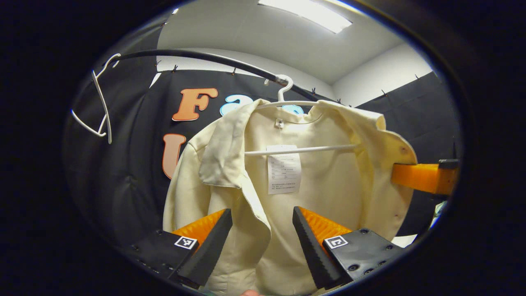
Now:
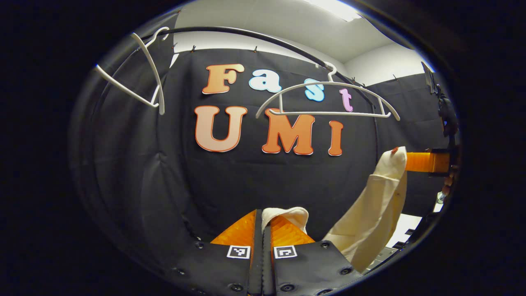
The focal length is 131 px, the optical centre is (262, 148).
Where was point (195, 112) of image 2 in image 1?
[164, 139]
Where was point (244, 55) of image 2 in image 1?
[221, 78]
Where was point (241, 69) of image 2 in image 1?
[215, 94]
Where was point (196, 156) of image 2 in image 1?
[162, 184]
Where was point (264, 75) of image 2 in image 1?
[237, 100]
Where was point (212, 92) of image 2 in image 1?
[181, 119]
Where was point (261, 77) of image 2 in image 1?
[234, 104]
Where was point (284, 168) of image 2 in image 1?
hidden
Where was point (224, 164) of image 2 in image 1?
hidden
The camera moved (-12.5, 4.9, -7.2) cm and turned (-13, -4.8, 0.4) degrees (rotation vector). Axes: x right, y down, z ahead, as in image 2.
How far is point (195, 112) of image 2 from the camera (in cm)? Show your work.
Same point in image 1: (164, 139)
Lens distortion: too large to triangulate
Depth by eye: about 74.3 cm
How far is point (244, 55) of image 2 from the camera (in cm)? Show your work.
Same point in image 1: (221, 78)
Lens distortion: too large to triangulate
Depth by eye: about 83.9 cm
